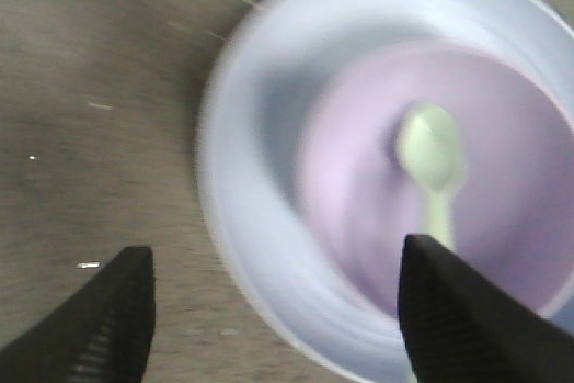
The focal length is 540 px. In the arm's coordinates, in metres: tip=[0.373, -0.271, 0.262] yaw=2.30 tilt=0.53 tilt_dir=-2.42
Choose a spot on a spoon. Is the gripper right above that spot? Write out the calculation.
Spoon: at (429, 145)
Spot straight below the gripper: (266, 241)
Gap right in the image ≈ 0.088 m
Gap up in the image ≈ 0.052 m
Image right, in the arm's axes = (cos(yaw), sin(yaw)) = (cos(2.30), sin(2.30)) = (-0.666, 0.746)
Image up, in the arm's axes = (-sin(yaw), cos(yaw)) = (-0.746, -0.666)
Move = gap right × image right + gap up × image up = 0.088 × (-0.666, 0.746) + 0.052 × (-0.746, -0.666) = (-0.097, 0.031) m
Target = tip + move = (0.373, -0.271) + (-0.097, 0.031) = (0.276, -0.240) m
Length of the move = √((-0.097)² + 0.031²) = 0.102 m
Lined up (within 0.02 m)? 0.102 ≥ 0.02, so no
